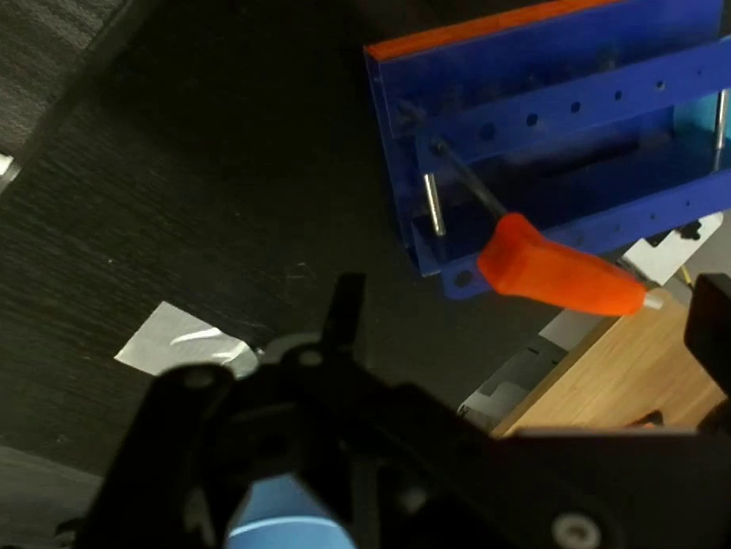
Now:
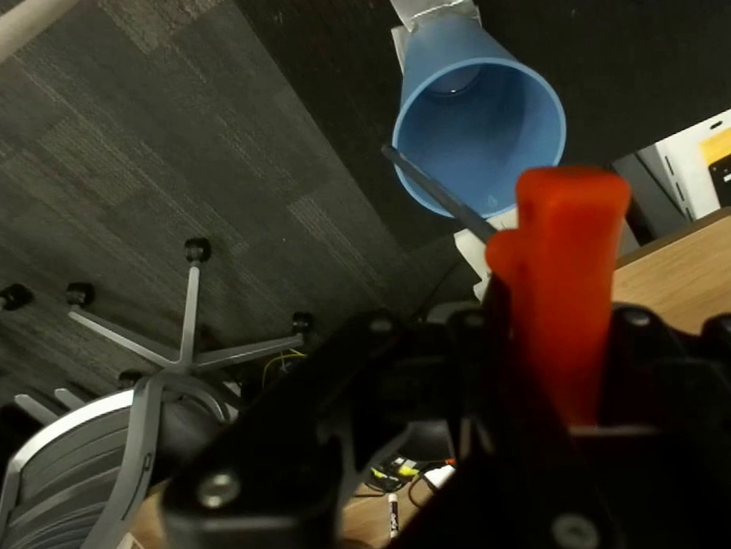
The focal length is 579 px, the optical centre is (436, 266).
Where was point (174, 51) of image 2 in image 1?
hidden
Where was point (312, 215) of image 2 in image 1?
hidden
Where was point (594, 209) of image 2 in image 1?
moved
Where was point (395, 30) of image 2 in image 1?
hidden
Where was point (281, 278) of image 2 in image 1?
hidden
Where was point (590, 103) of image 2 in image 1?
[423, 370]
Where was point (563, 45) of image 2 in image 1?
[368, 343]
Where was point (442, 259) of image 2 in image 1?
hidden
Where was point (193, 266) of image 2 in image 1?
hidden
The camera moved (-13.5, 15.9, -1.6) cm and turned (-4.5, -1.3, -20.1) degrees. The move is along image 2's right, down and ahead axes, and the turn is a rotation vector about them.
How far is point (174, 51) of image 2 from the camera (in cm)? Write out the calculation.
In image 1: hidden, so can't triangulate
Depth by eye ~ 124.9 cm
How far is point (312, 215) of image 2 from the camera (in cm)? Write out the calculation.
In image 1: hidden, so can't triangulate
Depth by eye ~ 155.3 cm
